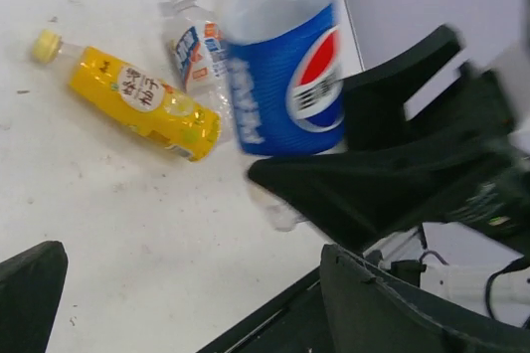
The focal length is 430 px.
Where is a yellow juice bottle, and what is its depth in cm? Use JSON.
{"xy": [133, 96], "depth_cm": 45.2}
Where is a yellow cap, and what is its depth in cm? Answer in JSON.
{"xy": [46, 47], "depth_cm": 42.2}
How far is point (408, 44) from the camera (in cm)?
88.7
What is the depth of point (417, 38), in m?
0.872
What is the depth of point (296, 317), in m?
0.671
